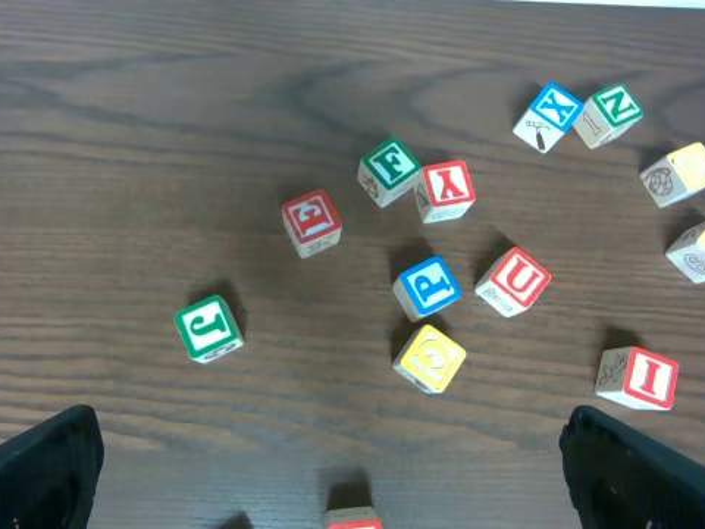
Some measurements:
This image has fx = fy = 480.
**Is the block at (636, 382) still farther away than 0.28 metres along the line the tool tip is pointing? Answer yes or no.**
no

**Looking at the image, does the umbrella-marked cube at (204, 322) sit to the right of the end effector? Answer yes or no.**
no

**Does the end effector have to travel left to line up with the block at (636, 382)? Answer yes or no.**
no

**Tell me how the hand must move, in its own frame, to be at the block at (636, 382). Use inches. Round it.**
right 7, down 5, forward 6

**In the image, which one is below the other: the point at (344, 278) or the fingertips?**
the fingertips

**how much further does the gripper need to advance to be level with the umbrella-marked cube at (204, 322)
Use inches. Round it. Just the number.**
7

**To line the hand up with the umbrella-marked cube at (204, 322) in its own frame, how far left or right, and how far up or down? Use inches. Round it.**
left 3, down 3

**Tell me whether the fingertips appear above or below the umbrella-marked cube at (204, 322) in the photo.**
below

